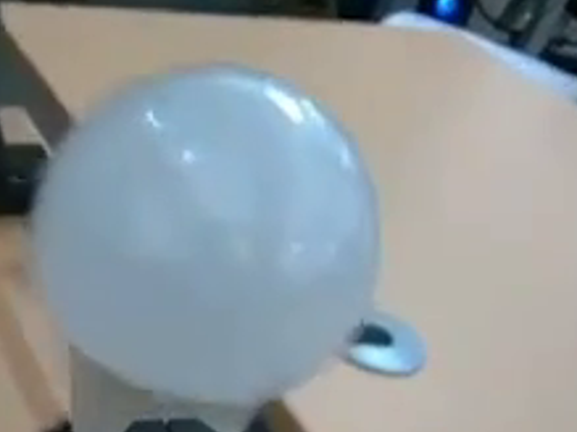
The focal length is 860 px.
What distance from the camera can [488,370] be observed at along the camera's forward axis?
0.628 m

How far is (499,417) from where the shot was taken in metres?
0.582

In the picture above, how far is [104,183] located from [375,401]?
454 mm

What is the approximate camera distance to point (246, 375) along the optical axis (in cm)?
12.9

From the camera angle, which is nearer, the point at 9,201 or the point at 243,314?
the point at 243,314

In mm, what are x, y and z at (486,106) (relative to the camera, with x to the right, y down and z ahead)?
(228, -128, 1127)

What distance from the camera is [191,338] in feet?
0.409

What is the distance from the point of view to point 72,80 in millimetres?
863

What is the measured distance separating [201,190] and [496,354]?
556 mm

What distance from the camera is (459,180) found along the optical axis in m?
0.906

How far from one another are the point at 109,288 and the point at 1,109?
786 mm

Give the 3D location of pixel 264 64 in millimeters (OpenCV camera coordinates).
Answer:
(-33, -178, 1065)

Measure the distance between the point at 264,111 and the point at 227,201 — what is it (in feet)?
0.052

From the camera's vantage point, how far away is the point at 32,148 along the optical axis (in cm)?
68.9

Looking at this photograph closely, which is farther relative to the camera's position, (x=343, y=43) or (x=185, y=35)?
(x=343, y=43)

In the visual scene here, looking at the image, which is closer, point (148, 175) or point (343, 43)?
point (148, 175)

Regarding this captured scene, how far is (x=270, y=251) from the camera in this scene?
0.412 feet

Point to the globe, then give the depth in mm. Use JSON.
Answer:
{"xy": [206, 238], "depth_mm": 124}
